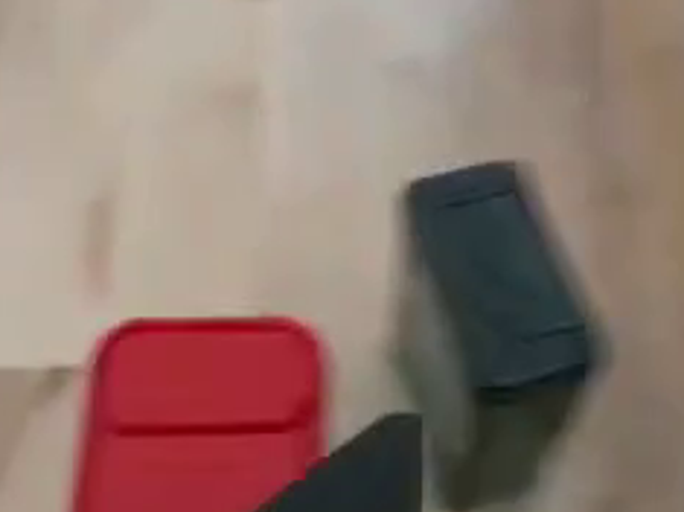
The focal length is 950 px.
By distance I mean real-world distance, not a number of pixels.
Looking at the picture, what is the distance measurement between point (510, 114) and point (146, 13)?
0.438 feet

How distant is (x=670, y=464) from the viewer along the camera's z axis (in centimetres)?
26.1

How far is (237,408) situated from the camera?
188 millimetres

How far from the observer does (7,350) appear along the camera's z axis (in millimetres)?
283

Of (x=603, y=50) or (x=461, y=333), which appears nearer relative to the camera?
(x=461, y=333)

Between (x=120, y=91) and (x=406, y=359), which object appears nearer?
(x=406, y=359)

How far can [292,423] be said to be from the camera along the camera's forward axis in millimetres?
187

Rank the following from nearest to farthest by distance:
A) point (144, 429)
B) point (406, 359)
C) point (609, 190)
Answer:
1. point (144, 429)
2. point (406, 359)
3. point (609, 190)

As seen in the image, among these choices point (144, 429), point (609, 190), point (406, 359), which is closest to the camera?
point (144, 429)

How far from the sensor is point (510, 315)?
18.7cm

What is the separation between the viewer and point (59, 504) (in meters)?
0.259

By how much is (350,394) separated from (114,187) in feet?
0.335

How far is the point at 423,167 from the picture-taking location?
0.316m

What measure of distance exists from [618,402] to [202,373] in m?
0.136

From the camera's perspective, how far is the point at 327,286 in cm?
29.3

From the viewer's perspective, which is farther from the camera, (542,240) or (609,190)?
(609,190)

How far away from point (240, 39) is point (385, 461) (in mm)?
276

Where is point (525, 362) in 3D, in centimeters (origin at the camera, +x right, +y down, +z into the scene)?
(3.6, 2.1, 18.2)

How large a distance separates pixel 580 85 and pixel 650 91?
0.086ft

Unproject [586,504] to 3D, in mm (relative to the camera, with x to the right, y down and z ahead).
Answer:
(69, 70, 256)

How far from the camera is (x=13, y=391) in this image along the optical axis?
10.88 inches

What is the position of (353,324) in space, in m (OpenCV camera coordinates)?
(0.005, 0.021, 0.286)

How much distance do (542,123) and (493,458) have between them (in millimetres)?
148
